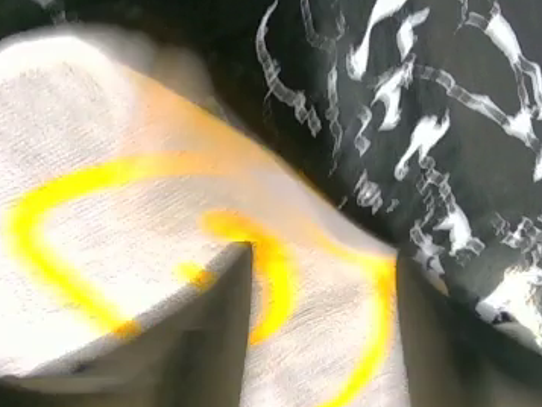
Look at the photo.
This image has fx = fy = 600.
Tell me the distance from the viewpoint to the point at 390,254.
20.0 cm
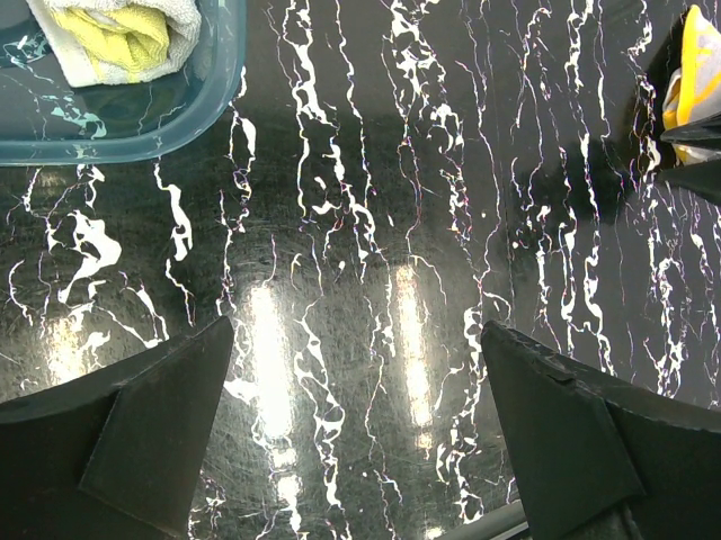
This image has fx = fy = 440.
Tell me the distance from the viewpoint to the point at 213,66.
24.3 cm
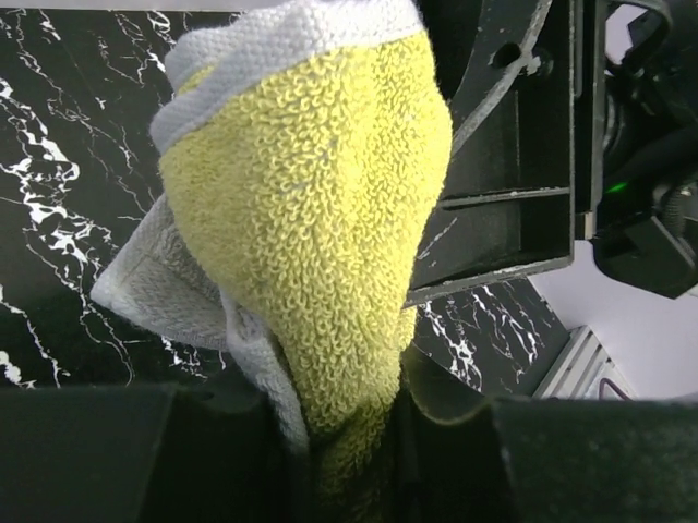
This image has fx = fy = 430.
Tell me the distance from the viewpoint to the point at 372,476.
8.4 cm
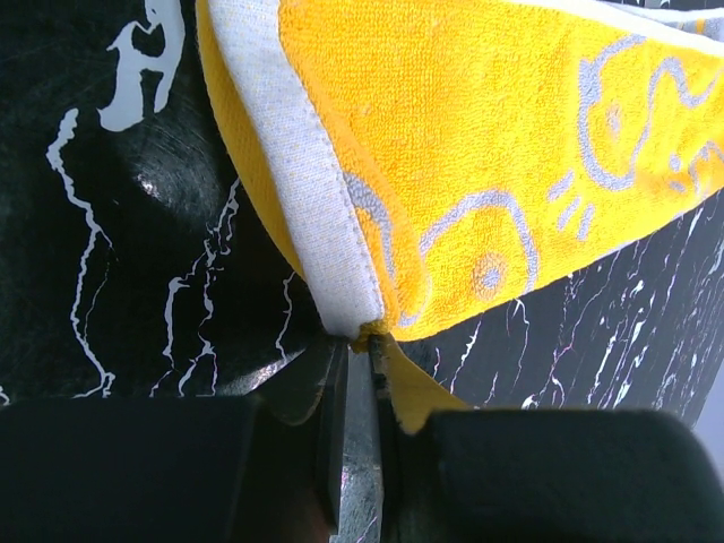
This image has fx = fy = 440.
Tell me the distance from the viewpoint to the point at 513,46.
15.9 cm
